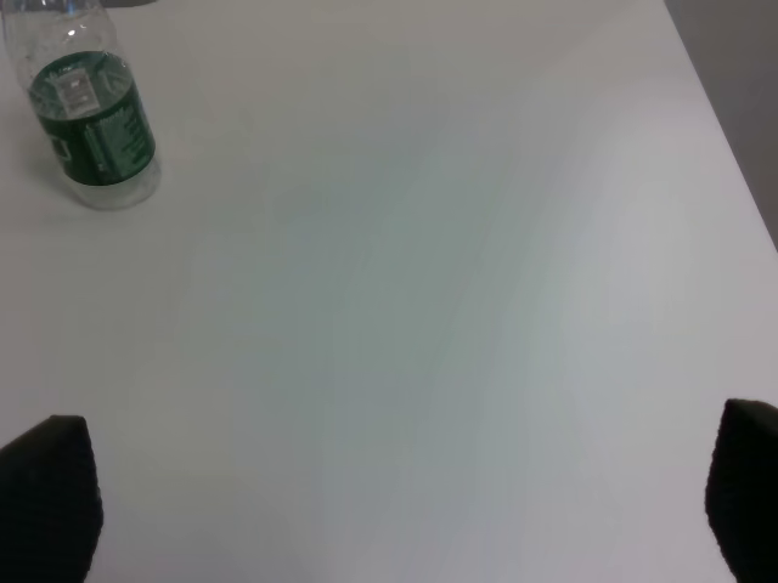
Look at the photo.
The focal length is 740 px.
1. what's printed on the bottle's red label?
the label is green, not red, and the print isn't readable
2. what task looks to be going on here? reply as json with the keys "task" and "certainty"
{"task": "unclear, possibly reaching for the bottle on the table", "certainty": "low"}
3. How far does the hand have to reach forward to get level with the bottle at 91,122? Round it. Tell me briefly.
11 inches in the pointing direction.
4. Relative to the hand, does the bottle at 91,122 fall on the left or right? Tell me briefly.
The answer is left.
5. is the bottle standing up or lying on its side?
it's standing upright on the table.
